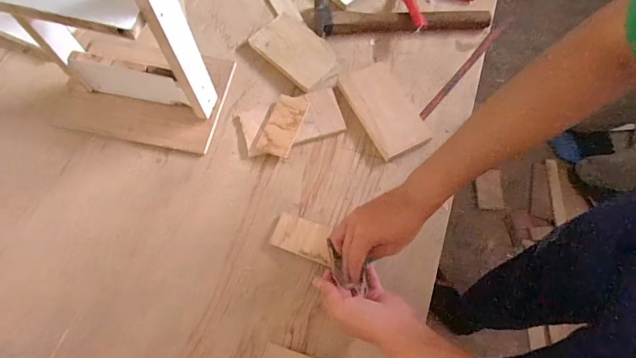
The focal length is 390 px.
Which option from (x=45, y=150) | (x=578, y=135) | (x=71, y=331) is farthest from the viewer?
(x=45, y=150)

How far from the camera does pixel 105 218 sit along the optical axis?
0.582 metres

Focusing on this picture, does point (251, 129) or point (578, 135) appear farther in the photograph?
point (251, 129)

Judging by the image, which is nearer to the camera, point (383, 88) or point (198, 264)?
point (198, 264)

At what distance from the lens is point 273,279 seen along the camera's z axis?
0.546 metres

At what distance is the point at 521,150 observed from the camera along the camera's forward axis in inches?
16.54

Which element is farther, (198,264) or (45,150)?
(45,150)

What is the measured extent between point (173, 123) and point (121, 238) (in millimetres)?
189

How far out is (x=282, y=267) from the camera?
0.550 meters

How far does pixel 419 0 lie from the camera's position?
697 mm

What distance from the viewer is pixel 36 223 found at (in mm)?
577

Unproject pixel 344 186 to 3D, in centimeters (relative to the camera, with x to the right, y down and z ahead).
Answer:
(4.1, 1.1, 59.2)

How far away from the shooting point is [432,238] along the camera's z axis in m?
0.508

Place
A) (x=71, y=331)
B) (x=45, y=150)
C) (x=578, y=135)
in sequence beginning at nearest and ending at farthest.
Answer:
1. (x=578, y=135)
2. (x=71, y=331)
3. (x=45, y=150)

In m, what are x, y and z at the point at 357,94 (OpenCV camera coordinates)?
(0.065, -0.139, 0.639)

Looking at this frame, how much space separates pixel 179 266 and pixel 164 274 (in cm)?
2.3

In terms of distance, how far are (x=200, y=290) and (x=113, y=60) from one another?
362 mm

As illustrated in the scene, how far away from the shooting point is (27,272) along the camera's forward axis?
21.56 inches

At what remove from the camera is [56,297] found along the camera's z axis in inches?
21.00

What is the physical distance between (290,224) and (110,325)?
27.7 centimetres

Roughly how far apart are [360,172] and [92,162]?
1.375 ft

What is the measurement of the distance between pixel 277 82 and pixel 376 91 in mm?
165

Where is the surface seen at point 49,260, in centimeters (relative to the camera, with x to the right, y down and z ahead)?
(-38.4, 11.7, 55.5)
